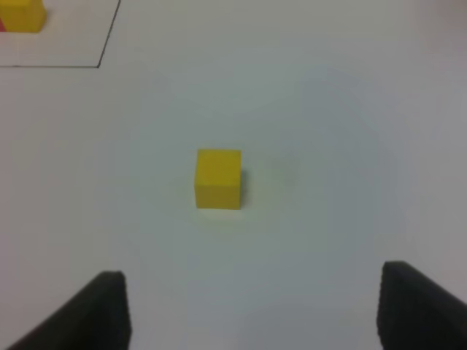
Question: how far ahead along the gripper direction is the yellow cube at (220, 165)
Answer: 0.265 metres in the pointing direction.

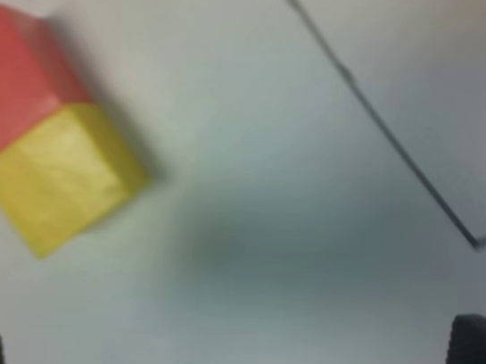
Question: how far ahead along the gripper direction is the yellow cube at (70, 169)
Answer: 0.069 metres in the pointing direction.

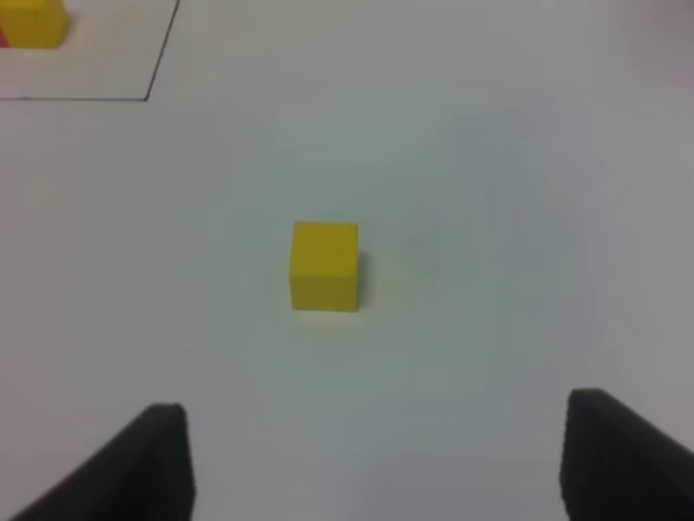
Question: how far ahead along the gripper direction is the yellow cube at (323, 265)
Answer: 0.253 metres in the pointing direction.

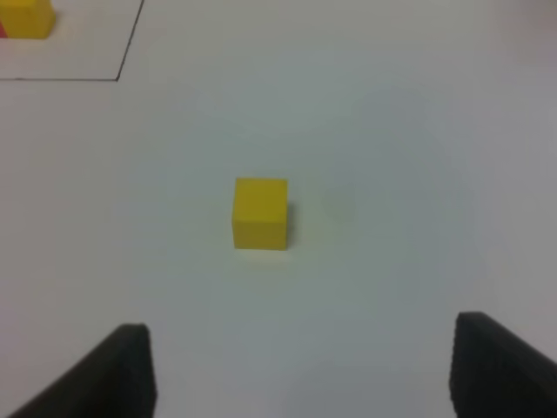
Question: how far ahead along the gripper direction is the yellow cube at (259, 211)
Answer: 0.255 metres in the pointing direction.

